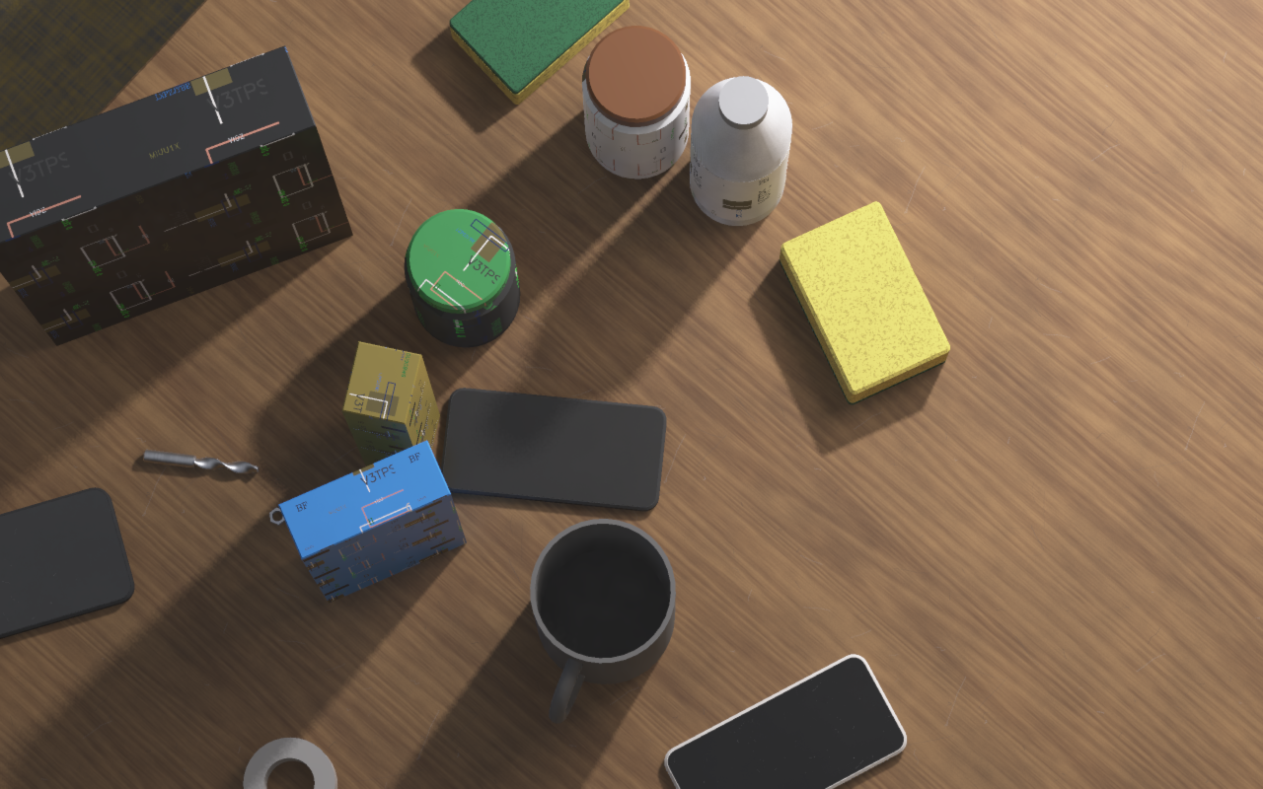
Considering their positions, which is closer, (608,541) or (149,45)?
(608,541)

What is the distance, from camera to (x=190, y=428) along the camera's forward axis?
244.7cm

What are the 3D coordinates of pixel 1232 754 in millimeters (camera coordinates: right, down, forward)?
(381, 228, 2402)

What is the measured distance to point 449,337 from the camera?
242.6 cm

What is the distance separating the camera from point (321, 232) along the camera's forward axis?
7.979 ft

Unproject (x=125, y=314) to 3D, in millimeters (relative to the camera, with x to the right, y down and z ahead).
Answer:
(-326, -52, 2445)

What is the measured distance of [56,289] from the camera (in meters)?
2.327

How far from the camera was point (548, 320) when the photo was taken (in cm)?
245.9

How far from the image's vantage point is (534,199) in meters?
2.474

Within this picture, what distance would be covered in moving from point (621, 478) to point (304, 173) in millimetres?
304

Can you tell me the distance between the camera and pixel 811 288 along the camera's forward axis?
242.2cm

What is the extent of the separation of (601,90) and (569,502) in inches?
10.69

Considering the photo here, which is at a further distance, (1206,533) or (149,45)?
(149,45)

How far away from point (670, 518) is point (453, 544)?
0.140 m

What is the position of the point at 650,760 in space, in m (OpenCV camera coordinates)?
(0.012, 0.232, 2.404)

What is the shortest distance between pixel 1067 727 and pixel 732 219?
390 millimetres

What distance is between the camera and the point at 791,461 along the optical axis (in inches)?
96.06

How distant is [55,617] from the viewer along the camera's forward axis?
2416mm

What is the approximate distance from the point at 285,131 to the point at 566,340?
0.323 m

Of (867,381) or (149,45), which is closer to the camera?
(867,381)

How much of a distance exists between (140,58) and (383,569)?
43.26 inches
